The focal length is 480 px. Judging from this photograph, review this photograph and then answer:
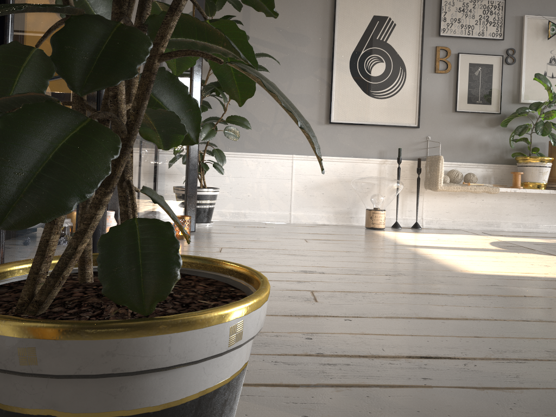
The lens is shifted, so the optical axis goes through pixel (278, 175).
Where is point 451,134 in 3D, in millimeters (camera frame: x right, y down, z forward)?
(1558, -366, 4315)

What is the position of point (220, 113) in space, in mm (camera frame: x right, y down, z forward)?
(-503, -539, 4181)

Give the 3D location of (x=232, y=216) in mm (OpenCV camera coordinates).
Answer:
(-395, 354, 4182)

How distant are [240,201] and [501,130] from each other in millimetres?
2443

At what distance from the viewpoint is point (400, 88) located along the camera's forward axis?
4.26 m

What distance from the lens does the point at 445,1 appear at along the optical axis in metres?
4.28

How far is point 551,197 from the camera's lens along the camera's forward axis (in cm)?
438

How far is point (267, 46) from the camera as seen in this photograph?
420 centimetres

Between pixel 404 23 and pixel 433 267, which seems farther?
pixel 404 23

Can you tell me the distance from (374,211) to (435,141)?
831 millimetres

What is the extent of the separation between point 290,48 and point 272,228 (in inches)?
63.1

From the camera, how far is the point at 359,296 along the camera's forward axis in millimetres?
1728

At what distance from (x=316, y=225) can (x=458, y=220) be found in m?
1.30

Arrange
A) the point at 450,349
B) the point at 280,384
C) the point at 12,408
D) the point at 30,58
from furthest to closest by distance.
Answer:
the point at 450,349 → the point at 280,384 → the point at 30,58 → the point at 12,408

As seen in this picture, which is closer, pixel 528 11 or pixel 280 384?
pixel 280 384

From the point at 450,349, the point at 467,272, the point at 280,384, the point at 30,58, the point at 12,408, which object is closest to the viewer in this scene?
the point at 12,408

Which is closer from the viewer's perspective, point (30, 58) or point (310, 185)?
point (30, 58)

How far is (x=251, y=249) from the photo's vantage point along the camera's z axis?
268 cm

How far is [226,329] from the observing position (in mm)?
464

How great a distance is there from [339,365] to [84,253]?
694 mm

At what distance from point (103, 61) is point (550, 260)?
2908 mm

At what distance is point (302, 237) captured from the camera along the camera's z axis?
326 cm

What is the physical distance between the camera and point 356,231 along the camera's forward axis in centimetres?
377
